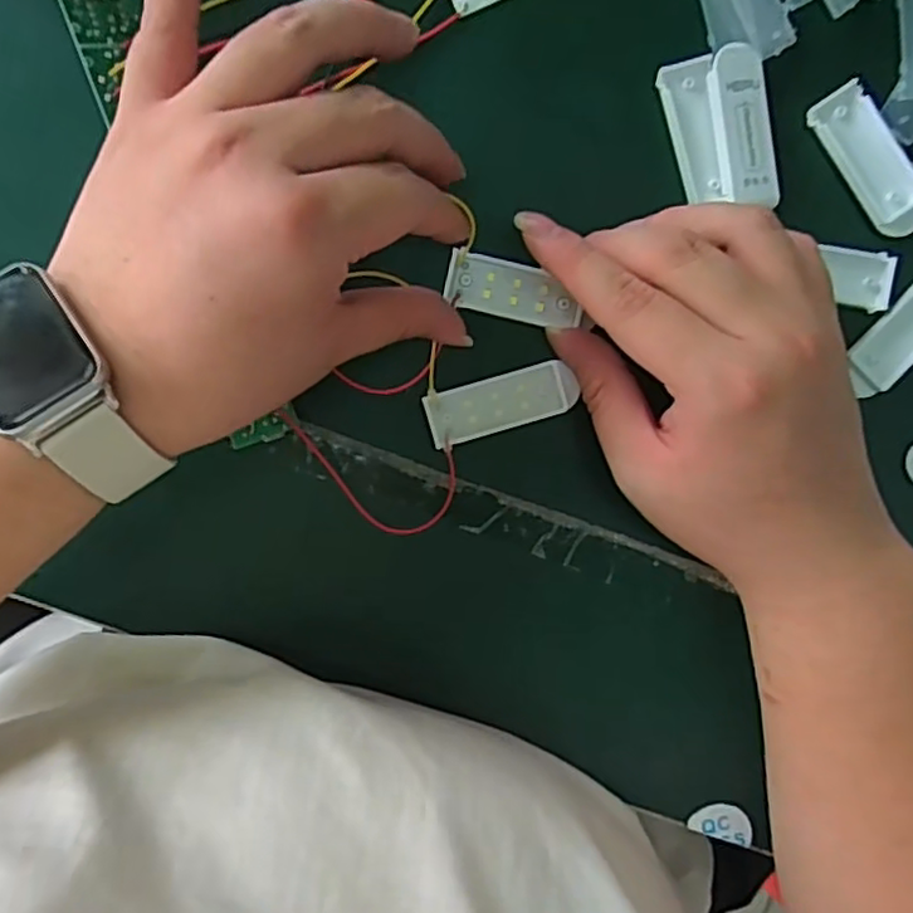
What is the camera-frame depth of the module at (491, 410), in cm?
28.6
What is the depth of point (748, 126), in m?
0.28
